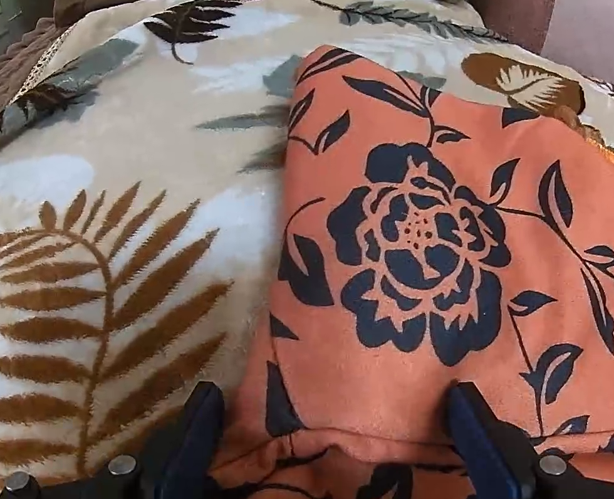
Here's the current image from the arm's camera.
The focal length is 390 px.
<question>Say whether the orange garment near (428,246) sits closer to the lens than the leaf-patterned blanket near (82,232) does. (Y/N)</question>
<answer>Y</answer>
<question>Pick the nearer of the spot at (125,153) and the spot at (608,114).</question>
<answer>spot at (125,153)</answer>
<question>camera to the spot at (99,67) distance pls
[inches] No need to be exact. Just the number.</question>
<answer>9</answer>
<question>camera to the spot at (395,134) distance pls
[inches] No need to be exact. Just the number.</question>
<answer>6</answer>
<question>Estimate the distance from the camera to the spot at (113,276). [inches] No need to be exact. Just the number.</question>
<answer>6</answer>
